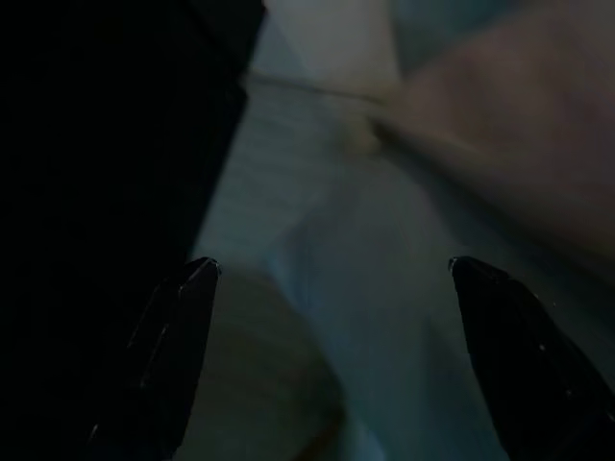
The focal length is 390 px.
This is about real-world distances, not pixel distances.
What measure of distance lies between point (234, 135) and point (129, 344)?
2.662 ft

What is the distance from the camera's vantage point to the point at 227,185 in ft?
2.772

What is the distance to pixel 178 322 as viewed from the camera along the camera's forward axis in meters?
0.079

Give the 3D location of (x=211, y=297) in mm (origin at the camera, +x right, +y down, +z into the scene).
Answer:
(-26, 18, 102)

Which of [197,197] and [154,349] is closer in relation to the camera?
[154,349]

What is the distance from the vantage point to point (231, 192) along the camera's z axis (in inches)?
33.14

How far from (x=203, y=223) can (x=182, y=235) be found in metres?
0.061

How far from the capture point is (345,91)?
0.820m

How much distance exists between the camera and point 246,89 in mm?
852

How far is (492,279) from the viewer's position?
0.082 meters

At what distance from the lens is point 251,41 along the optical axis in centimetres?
81.2

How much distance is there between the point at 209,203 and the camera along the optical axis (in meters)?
0.835

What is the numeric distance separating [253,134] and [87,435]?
2.732 feet

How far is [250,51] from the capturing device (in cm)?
82.0

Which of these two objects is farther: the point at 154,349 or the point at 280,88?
the point at 280,88

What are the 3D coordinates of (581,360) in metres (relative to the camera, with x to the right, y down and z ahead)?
(0.050, 0.024, 0.071)

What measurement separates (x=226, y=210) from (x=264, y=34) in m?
0.407

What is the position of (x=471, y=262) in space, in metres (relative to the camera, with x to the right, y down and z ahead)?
(0.040, 0.008, 0.097)

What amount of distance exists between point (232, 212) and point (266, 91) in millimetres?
275

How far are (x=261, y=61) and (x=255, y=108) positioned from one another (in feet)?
0.352
